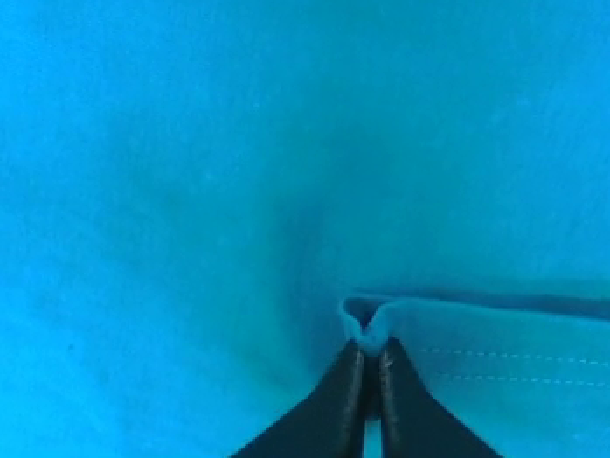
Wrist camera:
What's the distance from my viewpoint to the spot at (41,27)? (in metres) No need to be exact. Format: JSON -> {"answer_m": 0.14}
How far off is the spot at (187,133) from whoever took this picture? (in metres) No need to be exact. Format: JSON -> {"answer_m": 0.14}
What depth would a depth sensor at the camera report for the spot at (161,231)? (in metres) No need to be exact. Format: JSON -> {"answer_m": 0.15}
